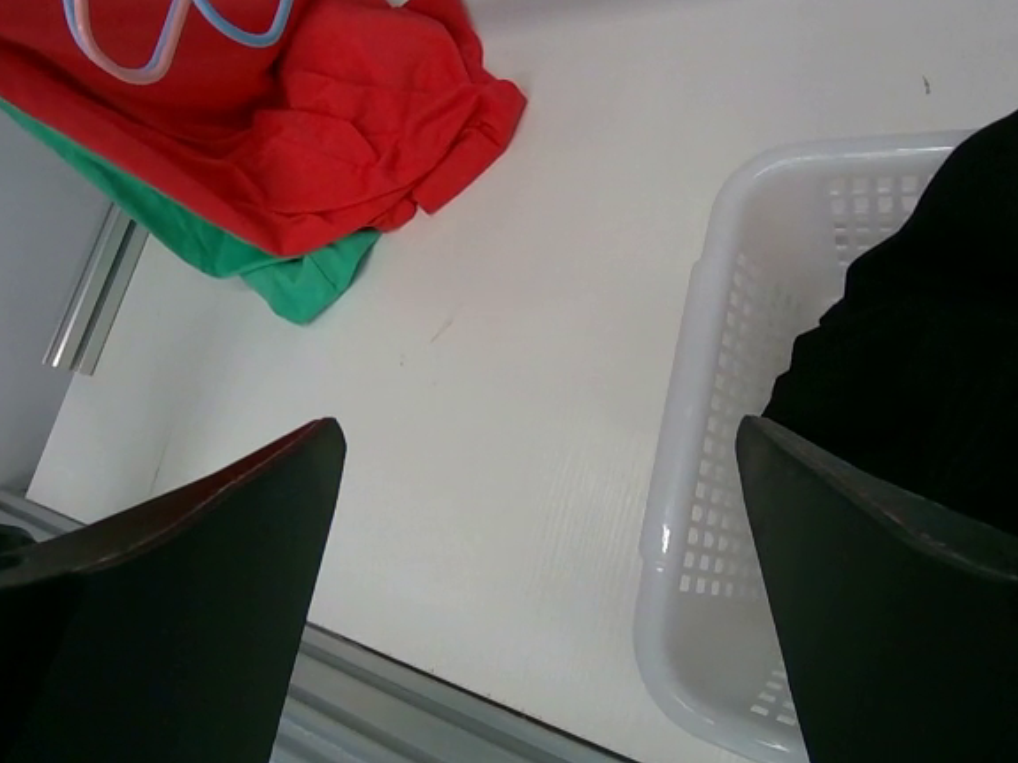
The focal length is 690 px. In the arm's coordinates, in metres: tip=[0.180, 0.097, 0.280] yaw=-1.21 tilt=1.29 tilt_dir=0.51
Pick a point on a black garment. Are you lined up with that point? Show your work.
Black garment: at (953, 377)
Going straight down, the gripper lands at: (770, 547)
Error right in the image ≈ 0.094 m
Error up in the image ≈ 0.051 m
Image right, in the arm's axes = (cos(yaw), sin(yaw)) = (cos(-1.21), sin(-1.21)) = (0.353, -0.936)
Image up, in the arm's axes = (-sin(yaw), cos(yaw)) = (0.936, 0.353)
Move = error right * image right + error up * image up = 0.094 * (0.353, -0.936) + 0.051 * (0.936, 0.353) = (0.081, -0.070) m
Target = tip + move = (0.180, 0.097) + (0.081, -0.070) = (0.261, 0.027) m
Length of the move = sqrt(0.081^2 + (-0.070)^2) = 0.107 m
Lined up (within 0.02 m)? 0.107 >= 0.02, so no
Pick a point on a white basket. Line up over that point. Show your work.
White basket: at (802, 209)
Going straight down, the gripper lands at: (770, 547)
Error right in the image ≈ 0.047 m
Error up in the image ≈ 0.154 m
Image right, in the arm's axes = (cos(yaw), sin(yaw)) = (cos(-1.21), sin(-1.21)) = (0.353, -0.936)
Image up, in the arm's axes = (-sin(yaw), cos(yaw)) = (0.936, 0.353)
Move = error right * image right + error up * image up = 0.047 * (0.353, -0.936) + 0.154 * (0.936, 0.353) = (0.161, 0.010) m
Target = tip + move = (0.180, 0.097) + (0.161, 0.010) = (0.341, 0.107) m
Length of the move = sqrt(0.161^2 + 0.010^2) = 0.161 m
Lined up before the move (within 0.02 m)? 0.161 >= 0.02, so no
